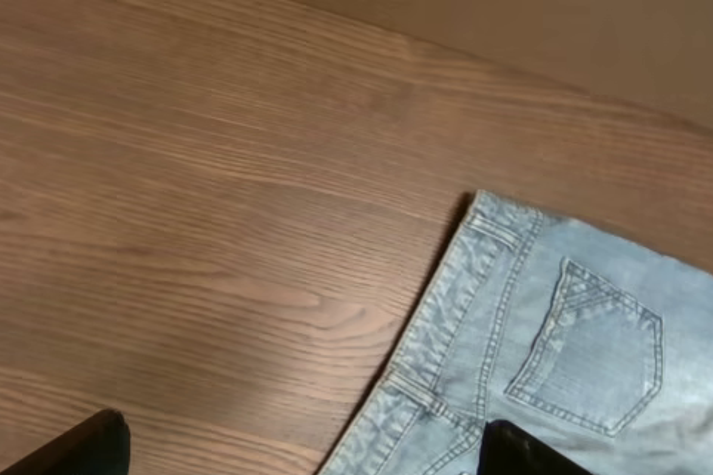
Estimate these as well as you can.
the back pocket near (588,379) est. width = 12 cm
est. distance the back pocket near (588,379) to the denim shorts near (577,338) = 4 cm
